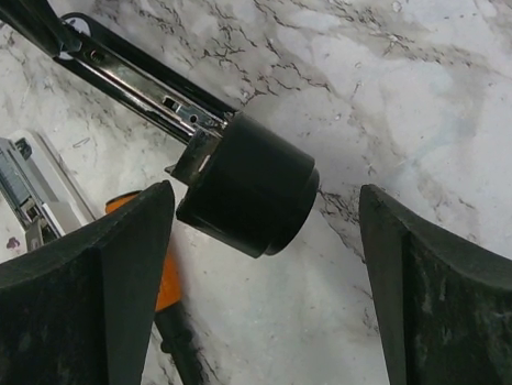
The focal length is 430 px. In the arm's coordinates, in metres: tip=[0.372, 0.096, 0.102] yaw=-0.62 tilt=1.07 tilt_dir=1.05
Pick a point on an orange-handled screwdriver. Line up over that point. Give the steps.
Orange-handled screwdriver: pixel (170, 318)
Where the gripper would land: (263, 195)
Offset right in the image: about -0.070 m
Offset up in the image: about -0.057 m
Image right, in the arm's axes = (cos(yaw), sin(yaw)) = (cos(-0.62), sin(-0.62)) = (0.814, -0.581)
Image up, in the arm's axes = (-sin(yaw), cos(yaw)) = (0.581, 0.814)
Move = offset right * image right + offset up * image up = -0.070 * (0.814, -0.581) + (-0.057) * (0.581, 0.814) = (-0.090, -0.006) m
New position = tip + move = (0.372, 0.096) + (-0.090, -0.006) = (0.282, 0.090) m
Distance to move = sqrt((-0.090)^2 + (-0.006)^2) = 0.090 m
Lined up before moving (within 0.02 m)? 0.090 >= 0.02, so no
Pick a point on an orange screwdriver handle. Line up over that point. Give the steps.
Orange screwdriver handle: pixel (170, 290)
Where the gripper would land: (263, 195)
Offset right in the image: about -0.069 m
Offset up in the image: about -0.043 m
Image right, in the arm's axes = (cos(yaw), sin(yaw)) = (cos(-0.62), sin(-0.62)) = (0.814, -0.581)
Image up, in the arm's axes = (-sin(yaw), cos(yaw)) = (0.581, 0.814)
Move = offset right * image right + offset up * image up = -0.069 * (0.814, -0.581) + (-0.043) * (0.581, 0.814) = (-0.081, 0.005) m
New position = tip + move = (0.372, 0.096) + (-0.081, 0.005) = (0.291, 0.101) m
Distance to move = sqrt((-0.081)^2 + 0.005^2) = 0.081 m
Lined up before moving (within 0.02 m)? 0.081 >= 0.02, so no
